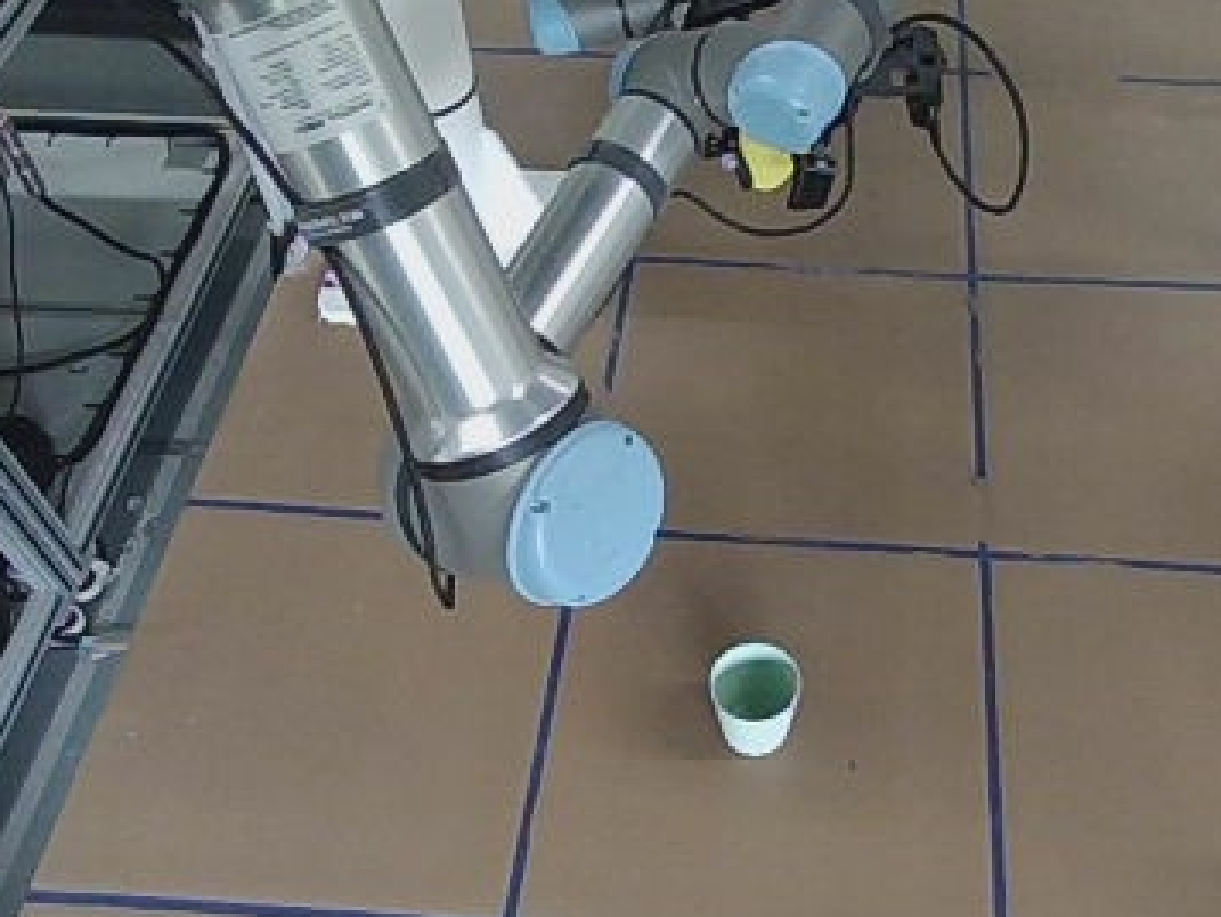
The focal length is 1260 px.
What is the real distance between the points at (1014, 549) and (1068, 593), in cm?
6.9
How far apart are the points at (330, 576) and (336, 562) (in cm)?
1.6
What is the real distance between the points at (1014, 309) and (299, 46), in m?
0.97
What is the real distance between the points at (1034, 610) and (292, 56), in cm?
81.5
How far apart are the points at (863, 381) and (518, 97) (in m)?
0.67
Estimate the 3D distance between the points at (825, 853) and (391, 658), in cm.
43.8
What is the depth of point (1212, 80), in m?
1.69
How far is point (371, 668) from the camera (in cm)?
116.4
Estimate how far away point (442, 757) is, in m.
1.11
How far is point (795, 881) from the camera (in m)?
1.05
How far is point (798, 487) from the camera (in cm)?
128.5
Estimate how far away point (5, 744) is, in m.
1.97
